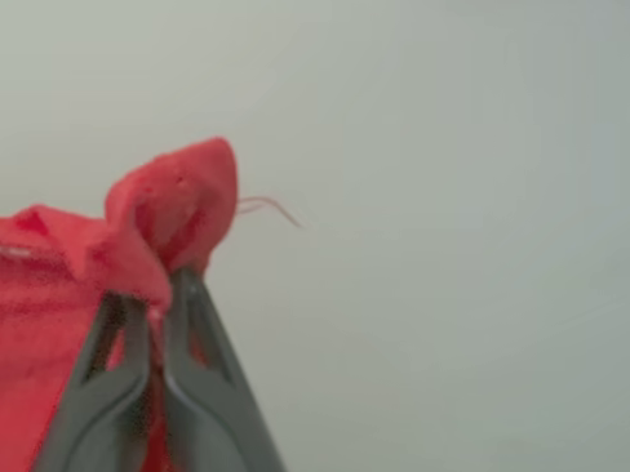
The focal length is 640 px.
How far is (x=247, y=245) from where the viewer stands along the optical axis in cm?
54.2

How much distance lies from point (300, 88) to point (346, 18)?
58 millimetres

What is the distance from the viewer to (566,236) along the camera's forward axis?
1.697ft

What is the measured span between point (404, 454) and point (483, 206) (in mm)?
241

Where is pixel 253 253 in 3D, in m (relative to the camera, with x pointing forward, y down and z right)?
(0.545, 0.014, -0.052)

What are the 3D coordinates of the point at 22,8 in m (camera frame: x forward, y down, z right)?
(0.485, -0.191, -0.237)

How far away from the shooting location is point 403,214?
523 millimetres

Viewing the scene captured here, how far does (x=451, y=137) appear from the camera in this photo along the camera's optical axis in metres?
0.498

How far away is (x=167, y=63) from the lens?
494 millimetres

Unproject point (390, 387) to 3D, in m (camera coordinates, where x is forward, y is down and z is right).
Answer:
(0.581, 0.132, 0.063)

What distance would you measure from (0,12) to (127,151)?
15.9cm

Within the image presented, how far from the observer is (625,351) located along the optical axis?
1.798 feet

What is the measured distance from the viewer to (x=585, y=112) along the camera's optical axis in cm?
48.5

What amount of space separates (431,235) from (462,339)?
0.095m

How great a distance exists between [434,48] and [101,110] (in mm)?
260

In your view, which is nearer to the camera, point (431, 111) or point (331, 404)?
point (431, 111)

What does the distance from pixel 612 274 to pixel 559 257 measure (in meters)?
0.038

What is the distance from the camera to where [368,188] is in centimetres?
51.8

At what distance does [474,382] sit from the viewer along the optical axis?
1.872ft
